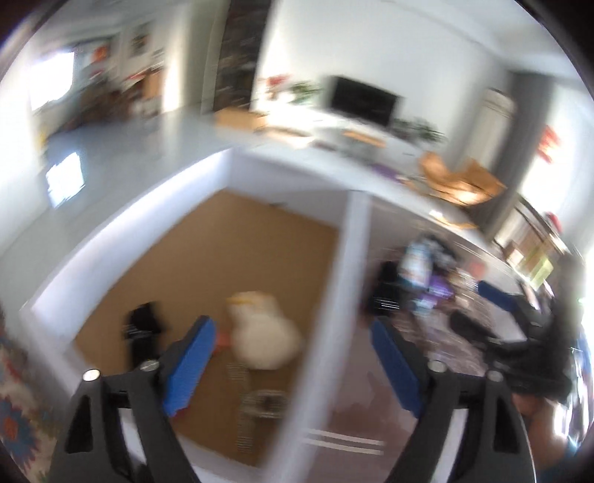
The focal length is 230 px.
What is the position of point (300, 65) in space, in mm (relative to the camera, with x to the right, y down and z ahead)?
(120, -2435, 2125)

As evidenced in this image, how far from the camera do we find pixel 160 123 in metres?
2.534

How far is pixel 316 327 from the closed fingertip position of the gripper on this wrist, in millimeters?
176

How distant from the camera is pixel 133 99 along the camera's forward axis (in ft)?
7.826

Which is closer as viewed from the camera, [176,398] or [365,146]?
[176,398]

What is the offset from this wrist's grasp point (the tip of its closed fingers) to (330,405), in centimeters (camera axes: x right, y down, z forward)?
(4.6, 13.4, 8.9)

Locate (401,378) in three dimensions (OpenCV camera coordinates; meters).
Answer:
(0.045, 0.049, 0.076)

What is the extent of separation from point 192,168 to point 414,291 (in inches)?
17.74

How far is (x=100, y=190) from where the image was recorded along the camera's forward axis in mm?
1319

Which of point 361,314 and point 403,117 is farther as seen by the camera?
point 403,117

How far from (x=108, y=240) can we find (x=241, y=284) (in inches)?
8.06

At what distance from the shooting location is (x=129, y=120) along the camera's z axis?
2568 mm

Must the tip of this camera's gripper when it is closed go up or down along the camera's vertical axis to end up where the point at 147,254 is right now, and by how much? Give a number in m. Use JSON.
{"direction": "up", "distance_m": 0.040}

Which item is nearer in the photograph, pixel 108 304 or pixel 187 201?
pixel 108 304

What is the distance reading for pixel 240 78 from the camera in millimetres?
2346

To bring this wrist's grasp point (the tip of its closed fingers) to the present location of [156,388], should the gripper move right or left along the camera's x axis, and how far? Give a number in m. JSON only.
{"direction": "left", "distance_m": 0.048}

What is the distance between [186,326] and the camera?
25.4cm

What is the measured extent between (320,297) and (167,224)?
0.290 m

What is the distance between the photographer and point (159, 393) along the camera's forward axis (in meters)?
0.061

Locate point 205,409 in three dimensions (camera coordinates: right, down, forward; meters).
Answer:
(-0.090, 0.159, 0.190)

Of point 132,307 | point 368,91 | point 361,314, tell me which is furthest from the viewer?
point 368,91

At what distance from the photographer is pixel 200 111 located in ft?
9.787

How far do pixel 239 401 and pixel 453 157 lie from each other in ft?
10.630

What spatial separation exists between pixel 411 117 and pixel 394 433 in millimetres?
3024

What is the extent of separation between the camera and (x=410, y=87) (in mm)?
1880

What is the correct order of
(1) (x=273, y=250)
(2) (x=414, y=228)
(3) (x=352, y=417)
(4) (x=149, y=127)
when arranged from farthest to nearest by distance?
(4) (x=149, y=127)
(2) (x=414, y=228)
(1) (x=273, y=250)
(3) (x=352, y=417)

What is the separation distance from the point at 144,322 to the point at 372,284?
0.345 meters
